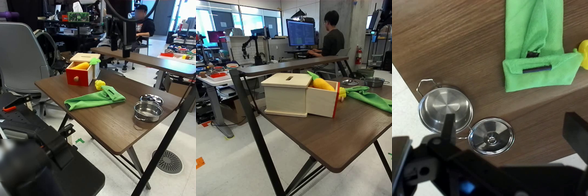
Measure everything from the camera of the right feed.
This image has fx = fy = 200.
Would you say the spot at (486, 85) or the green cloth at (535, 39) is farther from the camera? The spot at (486, 85).
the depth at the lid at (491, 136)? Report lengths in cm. 42.5 cm.
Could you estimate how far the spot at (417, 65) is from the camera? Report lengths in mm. 342 mm.
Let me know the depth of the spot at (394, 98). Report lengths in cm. 108.7 cm.
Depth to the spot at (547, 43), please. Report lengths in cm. 31.7 cm.
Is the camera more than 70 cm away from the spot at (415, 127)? Yes.
